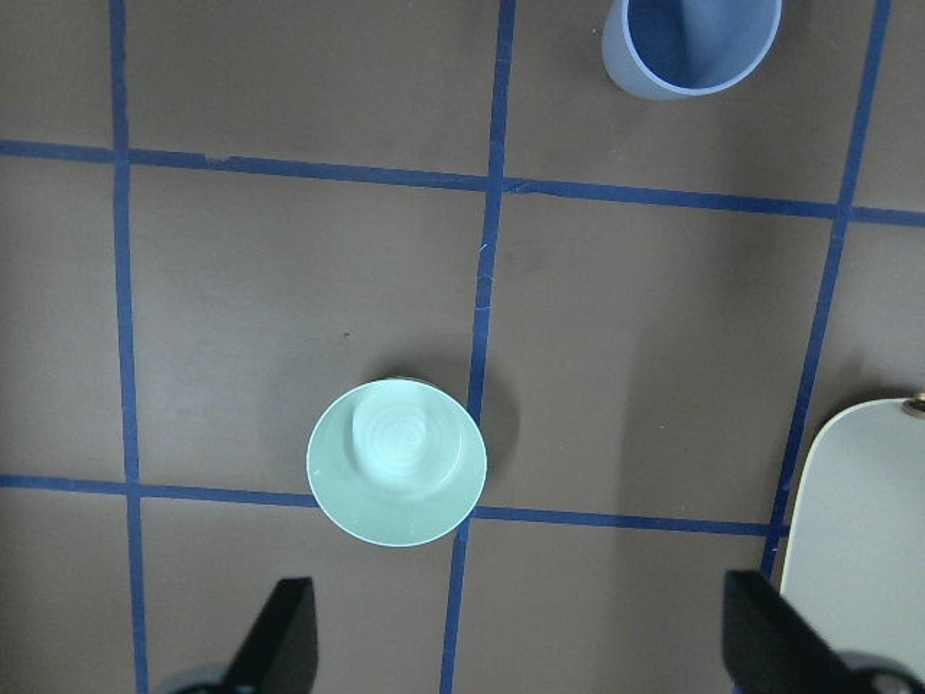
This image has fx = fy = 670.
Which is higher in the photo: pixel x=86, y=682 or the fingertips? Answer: the fingertips
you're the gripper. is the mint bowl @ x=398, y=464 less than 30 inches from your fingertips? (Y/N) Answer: Y
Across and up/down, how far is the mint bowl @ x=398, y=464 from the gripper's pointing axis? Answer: left by 2.4 inches; down by 2.5 inches
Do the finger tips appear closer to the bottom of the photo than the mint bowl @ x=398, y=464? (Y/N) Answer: Y
